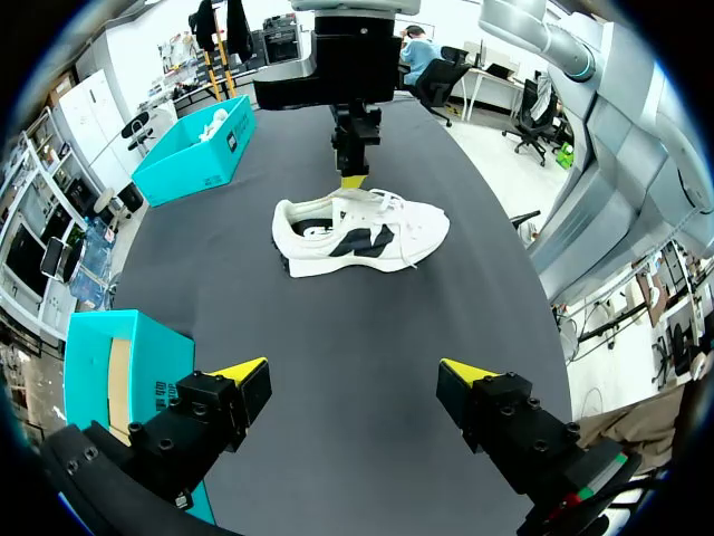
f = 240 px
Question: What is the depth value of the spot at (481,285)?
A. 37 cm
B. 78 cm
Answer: A

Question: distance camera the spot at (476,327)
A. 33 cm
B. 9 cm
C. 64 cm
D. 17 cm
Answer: A

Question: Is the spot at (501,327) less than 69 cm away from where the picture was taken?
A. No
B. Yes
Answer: B

